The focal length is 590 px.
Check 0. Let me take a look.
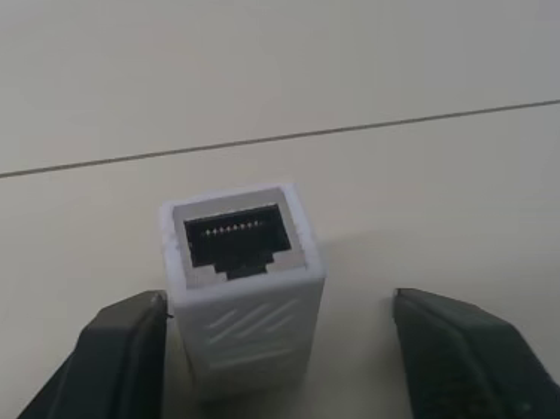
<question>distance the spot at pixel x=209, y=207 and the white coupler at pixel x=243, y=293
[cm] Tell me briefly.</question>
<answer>~1.6 cm</answer>
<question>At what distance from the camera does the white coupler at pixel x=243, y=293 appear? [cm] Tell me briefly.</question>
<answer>The camera is 8.0 cm from the white coupler at pixel x=243, y=293.</answer>
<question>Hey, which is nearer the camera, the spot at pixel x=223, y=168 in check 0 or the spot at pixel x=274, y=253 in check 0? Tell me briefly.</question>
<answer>The spot at pixel x=274, y=253 in check 0 is closest.</answer>
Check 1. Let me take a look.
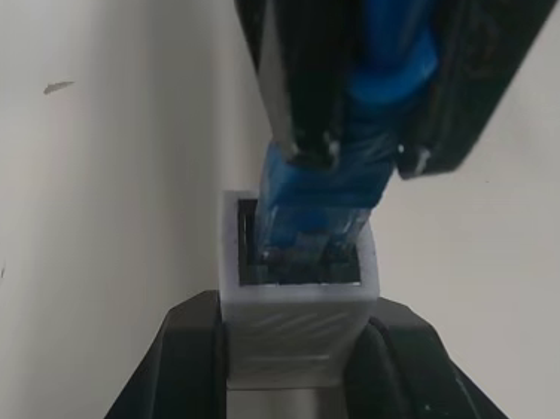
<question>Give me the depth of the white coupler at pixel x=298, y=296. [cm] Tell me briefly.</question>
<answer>Maybe 7.6 cm.</answer>
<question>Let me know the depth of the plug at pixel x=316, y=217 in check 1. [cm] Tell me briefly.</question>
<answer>The depth is 6.9 cm.</answer>
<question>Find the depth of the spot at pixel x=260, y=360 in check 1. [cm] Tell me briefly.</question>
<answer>It's 8.8 cm away.</answer>
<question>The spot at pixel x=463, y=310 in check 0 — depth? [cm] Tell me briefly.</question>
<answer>Depth: 8.9 cm.</answer>
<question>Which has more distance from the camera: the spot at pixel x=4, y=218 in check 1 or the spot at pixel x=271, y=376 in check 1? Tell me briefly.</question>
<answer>Looks like the spot at pixel x=4, y=218 in check 1.</answer>
